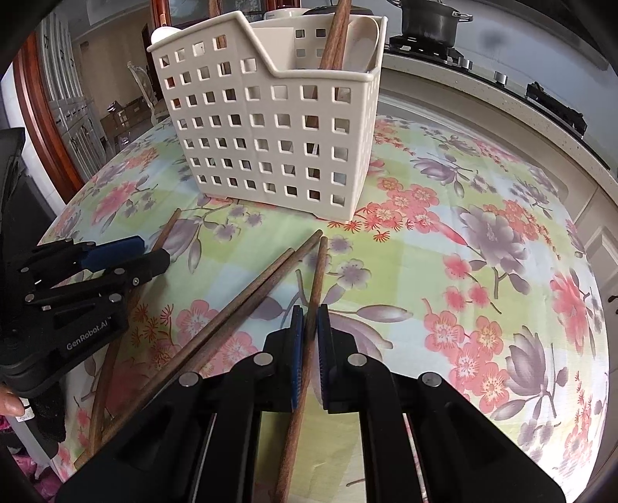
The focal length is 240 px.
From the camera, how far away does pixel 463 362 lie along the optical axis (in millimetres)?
109

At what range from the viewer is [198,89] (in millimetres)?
114

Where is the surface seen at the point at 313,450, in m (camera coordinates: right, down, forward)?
(0.001, 0.096, 0.088)

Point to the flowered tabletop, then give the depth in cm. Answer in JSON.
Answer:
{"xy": [482, 271], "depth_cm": 14.6}

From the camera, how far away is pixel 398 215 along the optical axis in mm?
181

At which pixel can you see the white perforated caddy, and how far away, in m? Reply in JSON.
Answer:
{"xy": [270, 128], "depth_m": 0.127}

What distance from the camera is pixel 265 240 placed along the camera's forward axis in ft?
0.556

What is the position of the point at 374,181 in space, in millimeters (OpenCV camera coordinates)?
(59, -69, 209)

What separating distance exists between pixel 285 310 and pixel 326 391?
70mm

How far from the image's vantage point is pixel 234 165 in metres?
0.161

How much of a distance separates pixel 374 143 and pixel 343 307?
212mm

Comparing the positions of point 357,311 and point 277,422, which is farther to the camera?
point 357,311

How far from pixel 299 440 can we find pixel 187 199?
0.218 m

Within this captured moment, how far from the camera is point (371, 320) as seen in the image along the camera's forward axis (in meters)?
0.130

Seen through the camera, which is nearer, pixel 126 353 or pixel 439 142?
pixel 126 353

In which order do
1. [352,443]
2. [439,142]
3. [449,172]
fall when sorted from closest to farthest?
[352,443] → [449,172] → [439,142]

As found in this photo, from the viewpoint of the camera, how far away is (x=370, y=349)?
120mm

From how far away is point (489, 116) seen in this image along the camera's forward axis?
1.110 feet

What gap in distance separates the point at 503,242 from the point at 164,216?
12.37 inches

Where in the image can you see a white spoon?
[361,42]
